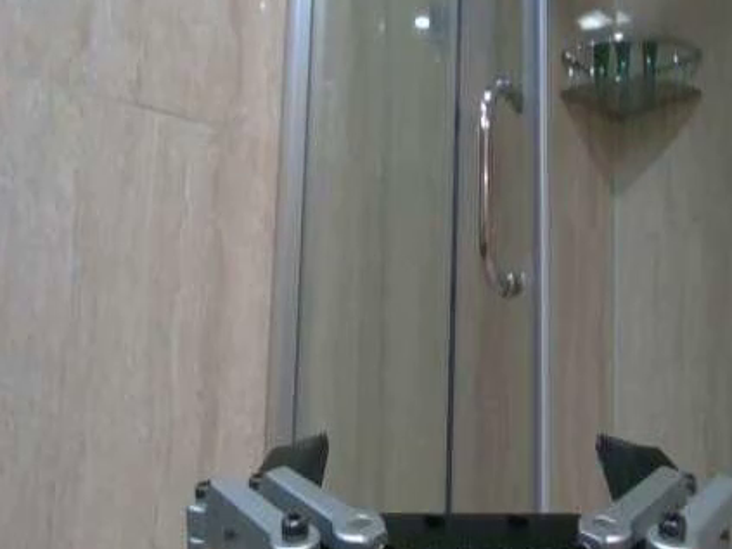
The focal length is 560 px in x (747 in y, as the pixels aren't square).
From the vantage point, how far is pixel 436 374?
571 mm

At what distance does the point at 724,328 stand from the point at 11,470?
45.86 inches

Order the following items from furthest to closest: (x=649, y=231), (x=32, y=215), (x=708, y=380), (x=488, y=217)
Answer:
(x=649, y=231)
(x=708, y=380)
(x=32, y=215)
(x=488, y=217)

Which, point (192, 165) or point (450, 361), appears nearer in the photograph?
point (450, 361)

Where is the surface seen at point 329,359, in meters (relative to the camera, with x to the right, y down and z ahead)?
(-0.047, 0.085, 0.769)

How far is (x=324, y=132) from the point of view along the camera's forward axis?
0.817 metres

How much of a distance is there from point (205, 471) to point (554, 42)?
3.005 feet

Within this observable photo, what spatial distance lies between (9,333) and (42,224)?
0.323 feet

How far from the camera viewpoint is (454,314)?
554 mm

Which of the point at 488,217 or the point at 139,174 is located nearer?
the point at 488,217

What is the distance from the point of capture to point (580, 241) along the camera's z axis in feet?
3.885

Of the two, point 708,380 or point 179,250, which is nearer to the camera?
point 179,250

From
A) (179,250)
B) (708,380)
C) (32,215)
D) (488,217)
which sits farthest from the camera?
(708,380)

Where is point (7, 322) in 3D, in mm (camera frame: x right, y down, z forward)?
(-400, 41, 684)

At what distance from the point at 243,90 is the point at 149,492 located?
0.418 metres

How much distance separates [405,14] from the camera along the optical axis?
644mm

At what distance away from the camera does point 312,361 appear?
795 mm

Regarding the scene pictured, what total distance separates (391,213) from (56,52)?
1.396ft

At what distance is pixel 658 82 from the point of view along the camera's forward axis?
44.51 inches

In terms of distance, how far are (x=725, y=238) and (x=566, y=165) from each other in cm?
33.7

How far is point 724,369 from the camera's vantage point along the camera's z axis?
3.386ft

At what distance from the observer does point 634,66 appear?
1.147 meters

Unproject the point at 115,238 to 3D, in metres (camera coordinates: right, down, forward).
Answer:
(-0.307, -0.034, 0.735)
